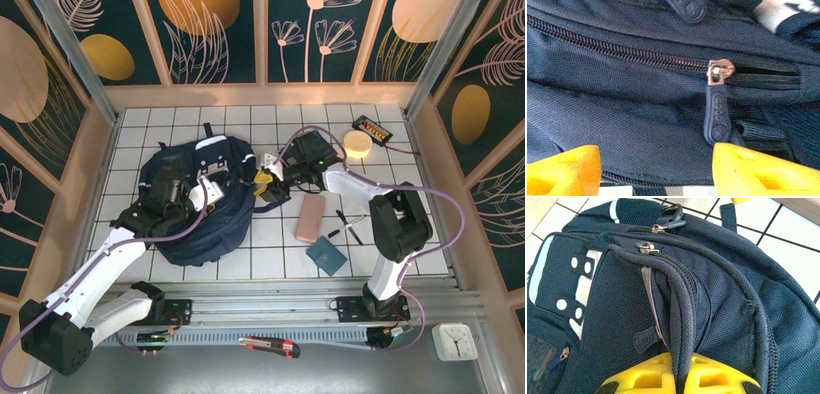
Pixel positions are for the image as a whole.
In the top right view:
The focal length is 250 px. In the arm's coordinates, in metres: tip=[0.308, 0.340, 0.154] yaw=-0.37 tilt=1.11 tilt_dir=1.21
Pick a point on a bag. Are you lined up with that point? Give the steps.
Bag: at (573, 100)
Spot straight below the gripper: (658, 181)
Gap right in the image ≈ -0.041 m
Gap up in the image ≈ 0.033 m
Image right, in the arm's axes = (cos(yaw), sin(yaw)) = (cos(-0.37), sin(-0.37)) = (0.932, -0.362)
Image up, in the arm's axes = (-sin(yaw), cos(yaw)) = (0.362, 0.932)
Move = gap right * image right + gap up * image up = -0.041 * (0.932, -0.362) + 0.033 * (0.362, 0.932) = (-0.026, 0.046) m
New position = tip + move = (0.308, 0.340) + (-0.026, 0.046) = (0.282, 0.386) m
Distance to move = sqrt((-0.026)^2 + 0.046^2) = 0.053 m
Lined up (within 0.02 m)? 0.053 >= 0.02, so no
